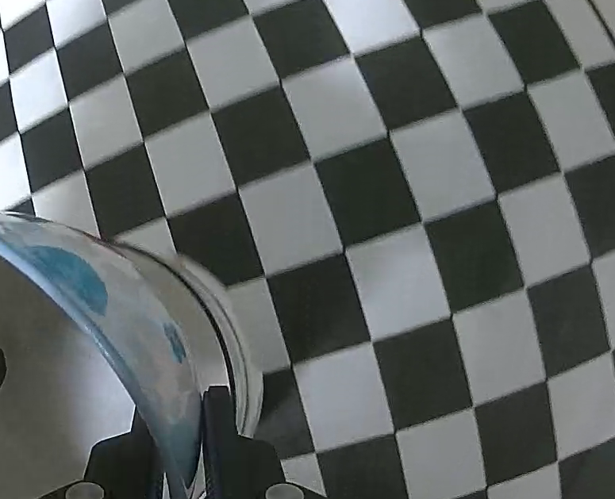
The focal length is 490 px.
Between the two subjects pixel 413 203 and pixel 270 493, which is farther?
pixel 413 203

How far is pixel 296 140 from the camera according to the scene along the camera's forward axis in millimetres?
216

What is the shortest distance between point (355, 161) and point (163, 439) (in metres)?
0.154

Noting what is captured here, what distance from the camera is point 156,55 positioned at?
22.6 centimetres

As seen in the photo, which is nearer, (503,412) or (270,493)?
(270,493)

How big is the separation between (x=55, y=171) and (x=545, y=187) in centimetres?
24.0

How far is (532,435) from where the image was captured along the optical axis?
0.196m

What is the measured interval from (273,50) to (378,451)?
0.189m

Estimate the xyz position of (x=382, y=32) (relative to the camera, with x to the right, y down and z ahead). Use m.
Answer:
(0.040, -0.101, 0.216)

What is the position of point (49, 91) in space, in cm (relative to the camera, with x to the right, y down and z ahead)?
(-13.7, -9.0, 23.2)

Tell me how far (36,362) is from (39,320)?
1.6 cm

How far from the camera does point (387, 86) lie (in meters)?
0.215

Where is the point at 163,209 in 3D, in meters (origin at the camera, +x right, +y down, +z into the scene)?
(-0.066, -0.019, 0.221)

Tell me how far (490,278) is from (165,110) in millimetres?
169

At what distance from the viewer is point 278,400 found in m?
0.209

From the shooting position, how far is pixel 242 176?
218mm

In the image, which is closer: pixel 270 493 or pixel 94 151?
pixel 270 493

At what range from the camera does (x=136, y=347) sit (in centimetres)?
9.3

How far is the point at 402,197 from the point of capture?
210 millimetres

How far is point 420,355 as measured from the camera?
0.205m

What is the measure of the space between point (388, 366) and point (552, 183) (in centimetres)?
11.1
